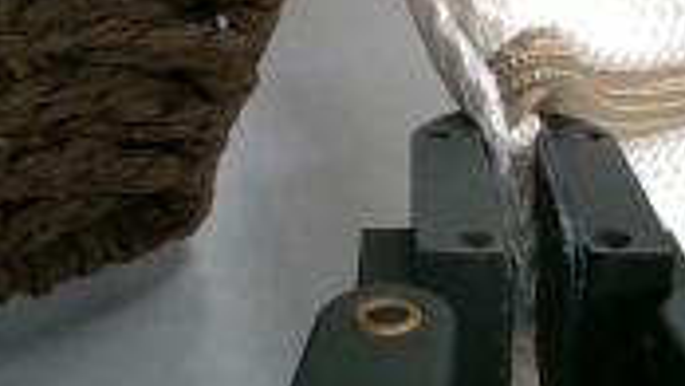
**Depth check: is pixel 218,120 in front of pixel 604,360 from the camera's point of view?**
No.

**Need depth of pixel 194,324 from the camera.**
12.0 centimetres.

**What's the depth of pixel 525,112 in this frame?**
9.9 centimetres.

